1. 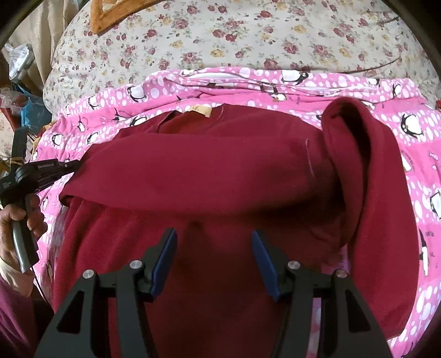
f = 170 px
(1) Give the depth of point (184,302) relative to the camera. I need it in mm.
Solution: 112 millimeters.
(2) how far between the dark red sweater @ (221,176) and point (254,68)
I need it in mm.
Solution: 228 millimeters.
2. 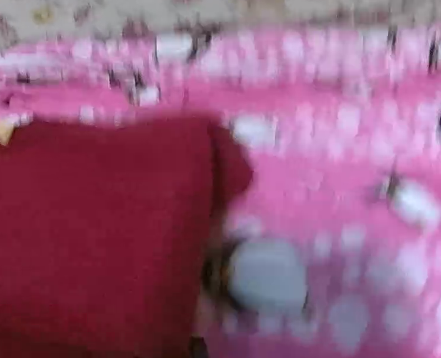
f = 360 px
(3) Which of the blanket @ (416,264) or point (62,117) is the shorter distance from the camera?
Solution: The blanket @ (416,264).
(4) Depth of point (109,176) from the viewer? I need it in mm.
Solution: 209 millimeters.
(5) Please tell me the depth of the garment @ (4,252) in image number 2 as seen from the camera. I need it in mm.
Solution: 166 millimeters.
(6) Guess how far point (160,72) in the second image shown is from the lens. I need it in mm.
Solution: 310 millimeters.
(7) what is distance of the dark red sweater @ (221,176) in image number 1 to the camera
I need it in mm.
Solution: 149 millimeters.
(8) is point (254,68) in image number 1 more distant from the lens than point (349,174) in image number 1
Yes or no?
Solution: Yes.
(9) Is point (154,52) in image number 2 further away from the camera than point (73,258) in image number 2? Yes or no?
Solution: Yes.
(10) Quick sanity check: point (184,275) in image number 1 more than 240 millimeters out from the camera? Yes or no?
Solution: No.
